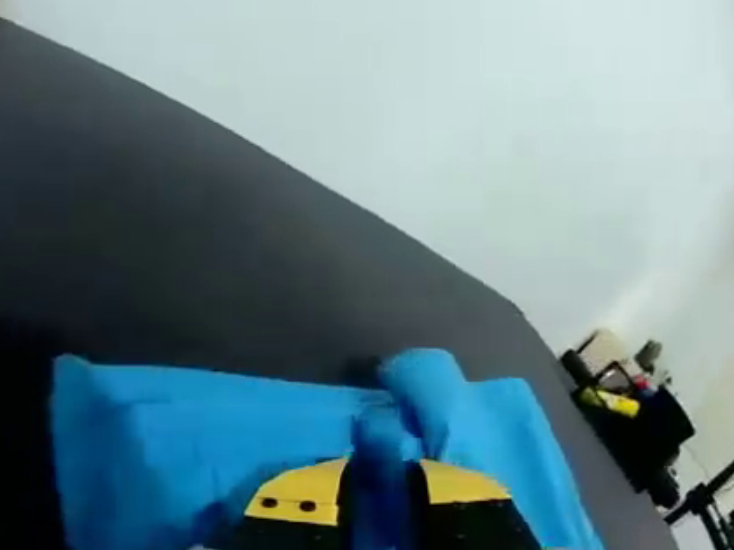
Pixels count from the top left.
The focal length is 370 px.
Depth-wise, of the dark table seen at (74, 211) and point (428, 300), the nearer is the dark table seen at (74, 211).
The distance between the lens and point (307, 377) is 15.9 centimetres.
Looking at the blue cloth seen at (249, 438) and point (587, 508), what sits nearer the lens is the blue cloth seen at (249, 438).
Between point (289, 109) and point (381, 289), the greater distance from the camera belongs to point (289, 109).
